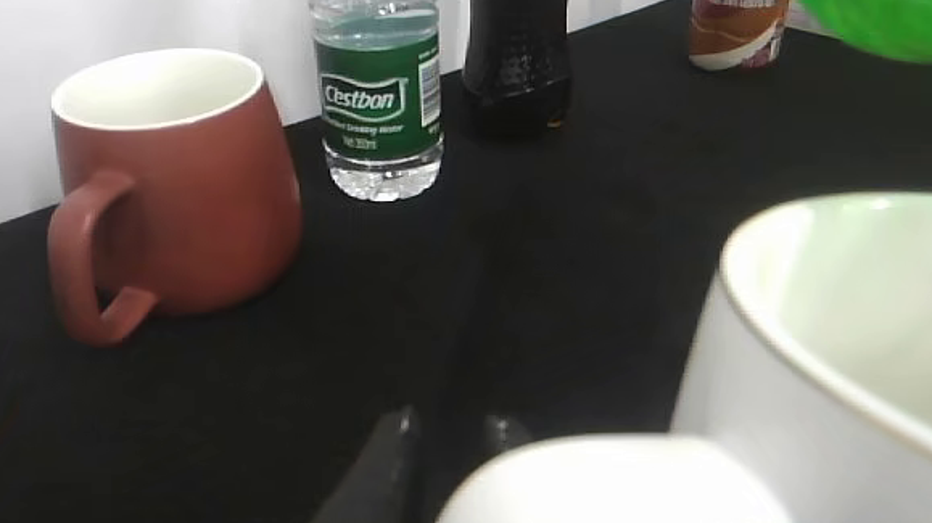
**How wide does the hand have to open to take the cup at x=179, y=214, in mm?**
88 mm

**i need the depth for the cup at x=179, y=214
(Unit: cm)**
27.2 cm

